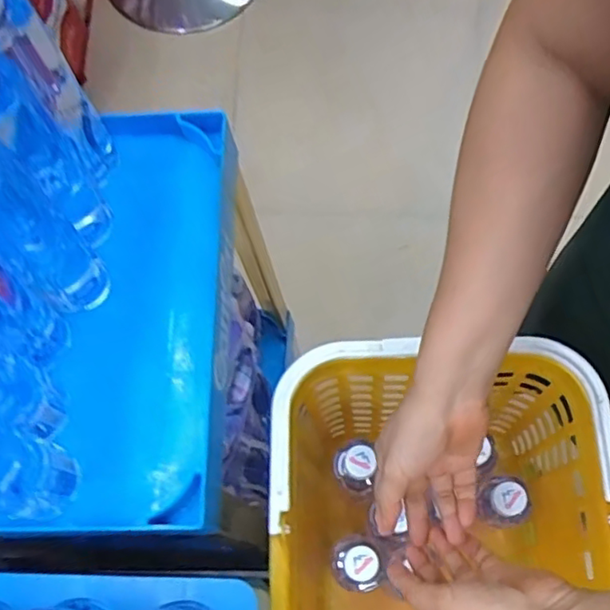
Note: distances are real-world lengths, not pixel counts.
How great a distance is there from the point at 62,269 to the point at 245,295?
32.1cm

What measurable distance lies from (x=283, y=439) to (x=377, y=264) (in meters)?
0.879

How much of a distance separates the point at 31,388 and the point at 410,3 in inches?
67.95

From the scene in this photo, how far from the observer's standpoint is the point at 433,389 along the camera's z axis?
38.2 cm

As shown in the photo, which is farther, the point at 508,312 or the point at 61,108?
the point at 61,108

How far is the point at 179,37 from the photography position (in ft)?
5.470

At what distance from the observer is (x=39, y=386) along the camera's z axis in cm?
46.4

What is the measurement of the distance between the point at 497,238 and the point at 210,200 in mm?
325

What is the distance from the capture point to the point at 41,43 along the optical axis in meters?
0.466

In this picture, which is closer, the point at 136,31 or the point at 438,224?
the point at 438,224

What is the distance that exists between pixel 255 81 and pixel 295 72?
0.428 ft

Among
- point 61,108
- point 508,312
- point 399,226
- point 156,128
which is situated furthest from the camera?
point 399,226

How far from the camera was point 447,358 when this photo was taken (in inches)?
14.94

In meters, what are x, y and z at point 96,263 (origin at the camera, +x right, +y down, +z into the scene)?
(-0.166, -0.030, 0.525)

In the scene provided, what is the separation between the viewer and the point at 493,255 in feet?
1.202

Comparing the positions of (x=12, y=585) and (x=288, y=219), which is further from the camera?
(x=288, y=219)

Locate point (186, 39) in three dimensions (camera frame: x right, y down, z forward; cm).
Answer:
(-28.5, -65.2, 168.7)

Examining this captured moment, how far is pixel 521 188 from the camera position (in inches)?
13.84

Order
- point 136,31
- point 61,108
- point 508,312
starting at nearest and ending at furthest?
point 508,312 → point 61,108 → point 136,31

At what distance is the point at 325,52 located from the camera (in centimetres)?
194.4

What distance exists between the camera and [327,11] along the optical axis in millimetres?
1793

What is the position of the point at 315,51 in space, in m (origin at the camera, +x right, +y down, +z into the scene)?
(0.046, -0.727, 1.923)

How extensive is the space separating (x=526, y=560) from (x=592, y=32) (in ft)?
1.840
